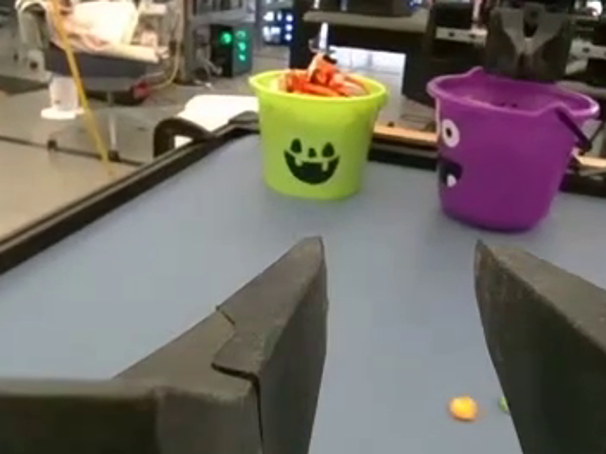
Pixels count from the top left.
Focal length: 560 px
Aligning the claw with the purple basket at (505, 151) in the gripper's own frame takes 131 millimeters right and 99 millimeters down.
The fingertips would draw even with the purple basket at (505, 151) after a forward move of 395 millimeters.
